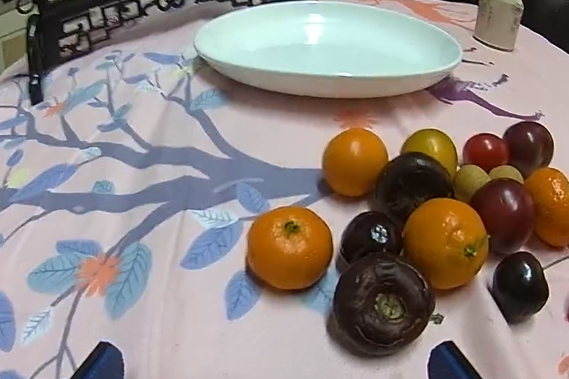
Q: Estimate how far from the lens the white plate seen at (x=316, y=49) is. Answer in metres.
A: Approximately 0.352 m
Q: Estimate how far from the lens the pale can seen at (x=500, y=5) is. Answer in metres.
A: Approximately 0.367 m
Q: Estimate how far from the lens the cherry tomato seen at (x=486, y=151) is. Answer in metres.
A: Approximately 0.207 m
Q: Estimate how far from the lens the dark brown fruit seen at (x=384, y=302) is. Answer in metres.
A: Approximately 0.140 m
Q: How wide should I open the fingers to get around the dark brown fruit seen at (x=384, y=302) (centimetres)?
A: Approximately 4.1 cm
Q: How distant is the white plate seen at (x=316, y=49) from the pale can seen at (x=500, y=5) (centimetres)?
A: Approximately 28.7 cm
